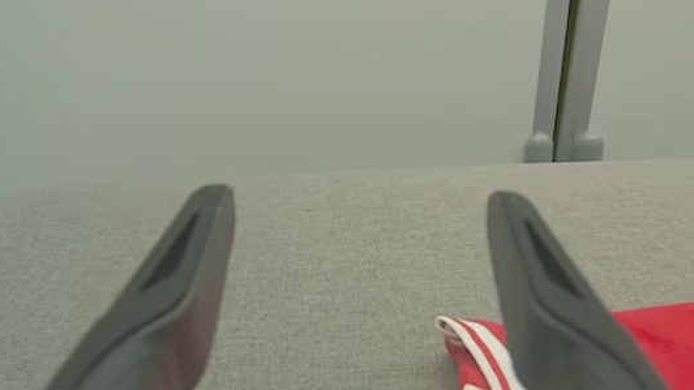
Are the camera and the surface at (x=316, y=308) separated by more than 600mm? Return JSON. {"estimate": false}
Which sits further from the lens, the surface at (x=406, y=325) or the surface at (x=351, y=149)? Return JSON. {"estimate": "surface at (x=351, y=149)"}
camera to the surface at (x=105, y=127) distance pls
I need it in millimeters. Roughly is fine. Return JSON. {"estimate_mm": 867}
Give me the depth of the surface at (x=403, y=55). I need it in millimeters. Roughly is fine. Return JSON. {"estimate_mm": 846}
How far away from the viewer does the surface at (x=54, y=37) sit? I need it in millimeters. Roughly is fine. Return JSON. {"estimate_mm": 808}
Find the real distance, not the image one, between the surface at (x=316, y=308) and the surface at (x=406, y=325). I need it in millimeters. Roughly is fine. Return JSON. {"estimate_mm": 49}
